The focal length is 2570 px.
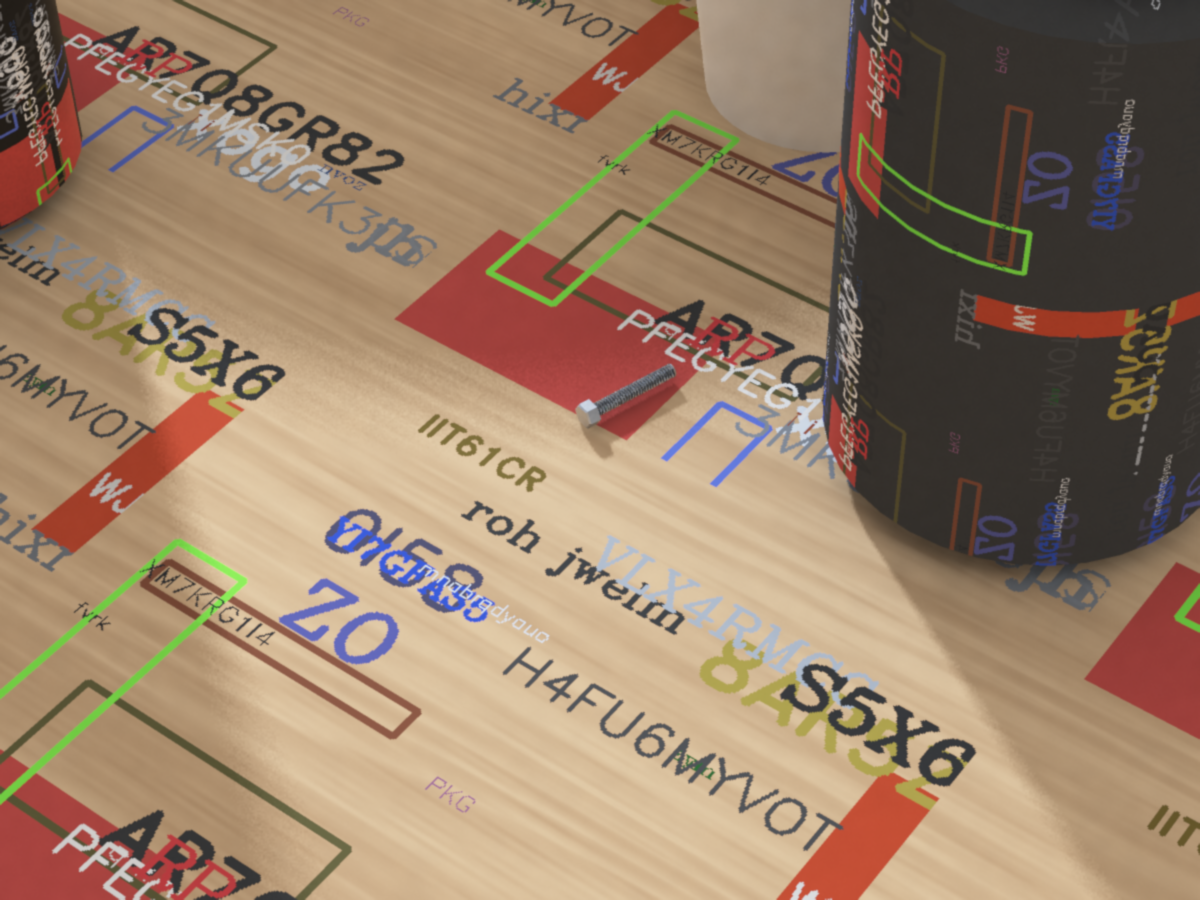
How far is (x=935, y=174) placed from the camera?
419 mm

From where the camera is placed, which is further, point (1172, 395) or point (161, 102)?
point (161, 102)

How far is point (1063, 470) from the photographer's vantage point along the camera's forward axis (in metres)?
0.45

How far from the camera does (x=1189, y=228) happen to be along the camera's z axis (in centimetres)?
41.7

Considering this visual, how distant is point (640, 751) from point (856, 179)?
4.19 inches

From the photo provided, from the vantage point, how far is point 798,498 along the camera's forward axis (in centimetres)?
49.2

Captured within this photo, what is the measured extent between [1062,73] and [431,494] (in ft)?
0.52

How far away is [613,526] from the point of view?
1.599 ft

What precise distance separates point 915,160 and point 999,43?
0.106ft

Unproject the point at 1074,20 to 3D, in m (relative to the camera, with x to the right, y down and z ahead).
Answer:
(0.072, -0.065, 0.388)

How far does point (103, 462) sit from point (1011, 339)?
0.18 metres

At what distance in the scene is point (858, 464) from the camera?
0.48 meters

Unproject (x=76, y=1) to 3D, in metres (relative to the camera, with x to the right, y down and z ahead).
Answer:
(-0.124, -0.106, 0.607)

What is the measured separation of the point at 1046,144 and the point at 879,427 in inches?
3.17

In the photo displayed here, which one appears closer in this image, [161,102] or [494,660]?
[494,660]

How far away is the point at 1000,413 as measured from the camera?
44.6cm

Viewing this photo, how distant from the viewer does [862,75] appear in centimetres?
42.7

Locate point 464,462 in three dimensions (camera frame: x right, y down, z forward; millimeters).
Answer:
(-26, 2, 500)

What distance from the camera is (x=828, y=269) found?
0.54 m

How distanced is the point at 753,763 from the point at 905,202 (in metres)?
0.10

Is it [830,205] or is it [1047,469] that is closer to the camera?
[1047,469]
